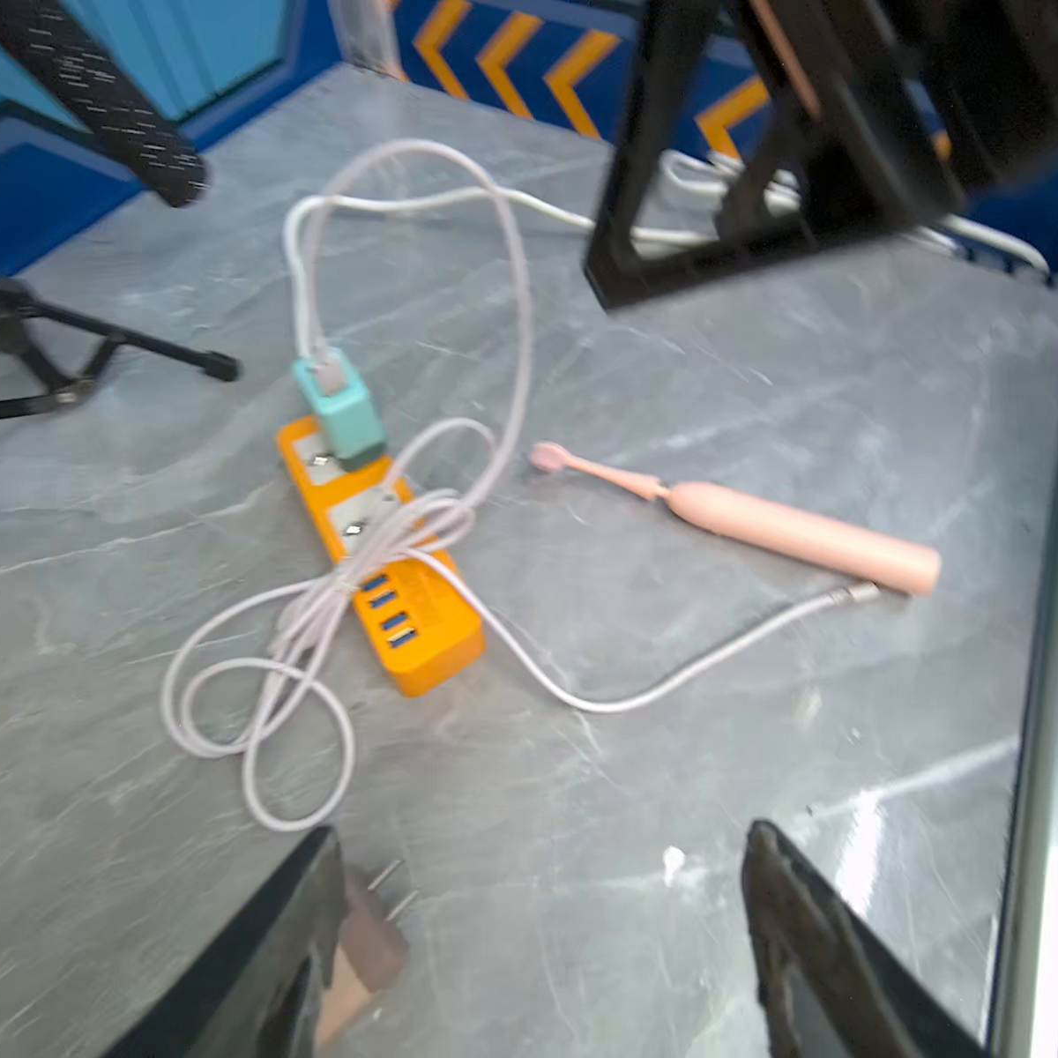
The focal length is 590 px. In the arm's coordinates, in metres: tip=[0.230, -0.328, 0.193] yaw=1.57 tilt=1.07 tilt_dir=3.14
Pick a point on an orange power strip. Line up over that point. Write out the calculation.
Orange power strip: at (420, 622)
Going straight down, the gripper lands at: (542, 915)
Gap right in the picture ≈ -0.058 m
Gap up in the picture ≈ 0.106 m
Picture right, in the arm's axes = (cos(yaw), sin(yaw)) = (cos(1.57), sin(1.57)) = (0.001, 1.000)
Picture up, in the arm's axes = (-sin(yaw), cos(yaw)) = (-1.000, 0.001)
Move = gap right × picture right + gap up × picture up = -0.058 × (0.001, 1.000) + 0.106 × (-1.000, 0.001) = (-0.106, -0.058) m
Target = tip + move = (0.230, -0.328) + (-0.106, -0.058) = (0.124, -0.386) m
Distance to move = √((-0.106)² + (-0.058)²) = 0.121 m
Already lined up (within 0.02 m)? 0.121 ≥ 0.02, so no
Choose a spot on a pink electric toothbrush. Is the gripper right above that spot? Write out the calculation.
Pink electric toothbrush: at (726, 512)
Going straight down, the gripper lands at: (542, 915)
Gap right in the picture ≈ 0.098 m
Gap up in the picture ≈ 0.171 m
Picture right, in the arm's axes = (cos(yaw), sin(yaw)) = (cos(1.57), sin(1.57)) = (0.001, 1.000)
Picture up, in the arm's axes = (-sin(yaw), cos(yaw)) = (-1.000, 0.001)
Move = gap right × picture right + gap up × picture up = 0.098 × (0.001, 1.000) + 0.171 × (-1.000, 0.001) = (-0.171, 0.098) m
Target = tip + move = (0.230, -0.328) + (-0.171, 0.098) = (0.059, -0.230) m
Distance to move = √((-0.171)² + 0.098²) = 0.197 m
Lined up (within 0.02 m)? 0.197 ≥ 0.02, so no
